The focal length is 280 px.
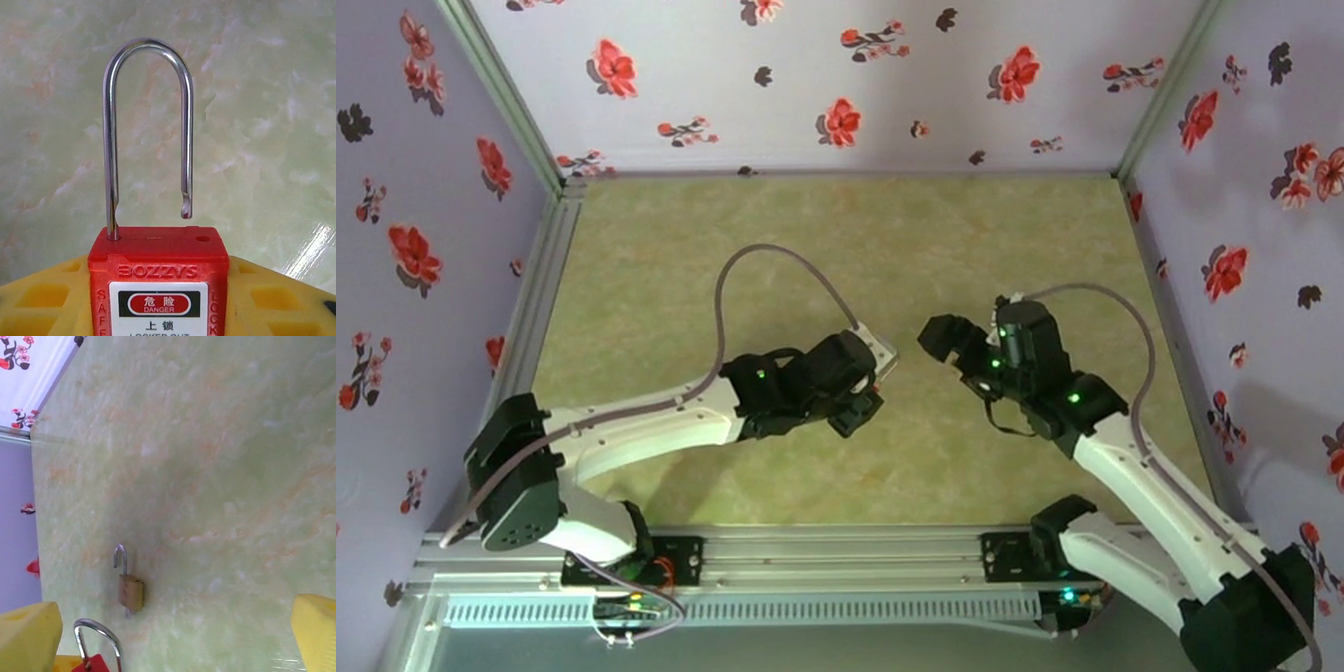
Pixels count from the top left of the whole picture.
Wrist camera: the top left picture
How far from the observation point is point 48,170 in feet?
0.791

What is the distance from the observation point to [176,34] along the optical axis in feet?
0.902

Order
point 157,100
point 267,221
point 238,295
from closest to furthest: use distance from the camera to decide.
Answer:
point 238,295, point 267,221, point 157,100

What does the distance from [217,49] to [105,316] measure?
261 mm

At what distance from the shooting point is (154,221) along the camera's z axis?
23.2cm

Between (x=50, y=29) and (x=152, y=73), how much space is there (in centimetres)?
11.8

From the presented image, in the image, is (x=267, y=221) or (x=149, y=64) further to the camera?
(x=149, y=64)

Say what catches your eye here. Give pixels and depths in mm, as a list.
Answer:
- red safety padlock (159, 280): 71 mm

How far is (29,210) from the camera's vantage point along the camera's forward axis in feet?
0.764

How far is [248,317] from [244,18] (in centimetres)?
29.5

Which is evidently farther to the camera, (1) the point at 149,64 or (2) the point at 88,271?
(1) the point at 149,64

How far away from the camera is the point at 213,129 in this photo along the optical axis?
25.2 cm

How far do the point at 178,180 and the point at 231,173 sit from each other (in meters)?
0.046

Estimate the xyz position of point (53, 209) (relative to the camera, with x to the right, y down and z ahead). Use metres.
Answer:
(-0.099, 0.036, 0.233)

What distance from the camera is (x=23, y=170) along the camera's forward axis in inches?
9.48

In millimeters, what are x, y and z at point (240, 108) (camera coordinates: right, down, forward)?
(67, -55, 257)

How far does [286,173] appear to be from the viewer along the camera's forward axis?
0.798 feet

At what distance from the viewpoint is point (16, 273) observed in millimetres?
221
